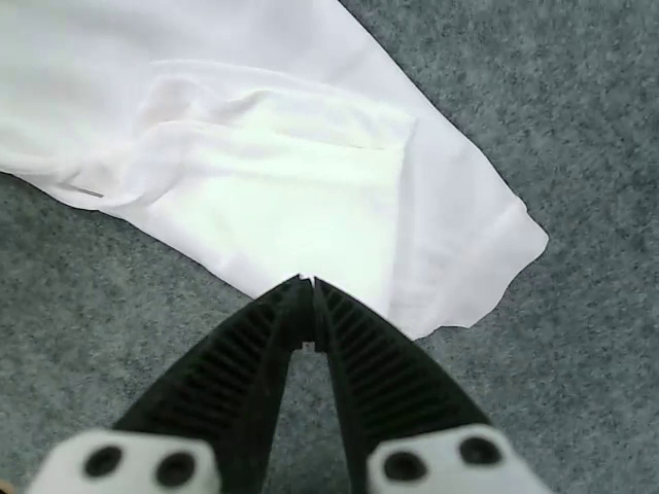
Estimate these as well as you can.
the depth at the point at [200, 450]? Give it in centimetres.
7.4 cm.
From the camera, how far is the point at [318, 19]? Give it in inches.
7.4 in.
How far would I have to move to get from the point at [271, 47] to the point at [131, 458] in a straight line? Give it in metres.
0.164 m.
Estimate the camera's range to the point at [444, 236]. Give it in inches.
8.7 in.
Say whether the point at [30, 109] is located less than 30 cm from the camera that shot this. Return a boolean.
True
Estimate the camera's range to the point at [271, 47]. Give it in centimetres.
19.2 cm.
